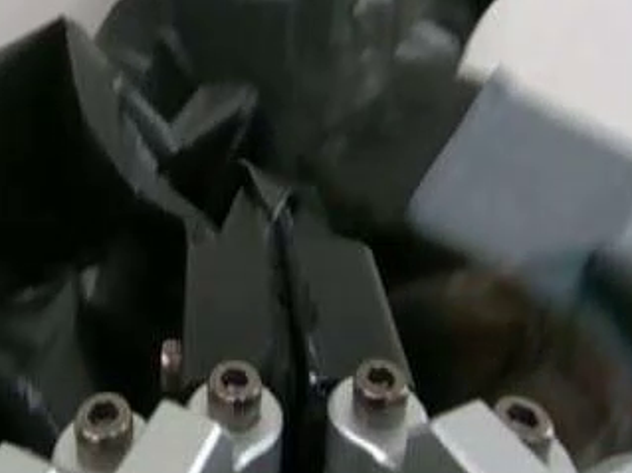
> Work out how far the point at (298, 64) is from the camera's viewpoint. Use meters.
0.428m.
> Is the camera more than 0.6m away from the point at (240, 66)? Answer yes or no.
No
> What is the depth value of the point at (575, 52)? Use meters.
That's 0.646m.
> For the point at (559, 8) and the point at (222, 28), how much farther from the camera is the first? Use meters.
The point at (559, 8) is farther by 0.229m.
